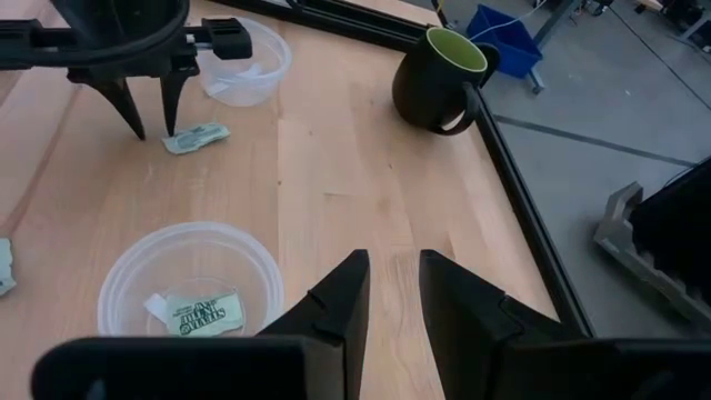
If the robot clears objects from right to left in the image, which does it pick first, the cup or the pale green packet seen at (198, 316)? the cup
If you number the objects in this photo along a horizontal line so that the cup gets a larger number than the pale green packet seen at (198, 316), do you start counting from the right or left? left
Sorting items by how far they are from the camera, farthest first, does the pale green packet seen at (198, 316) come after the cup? yes
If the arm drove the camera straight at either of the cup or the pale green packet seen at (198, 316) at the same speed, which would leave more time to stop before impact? the cup
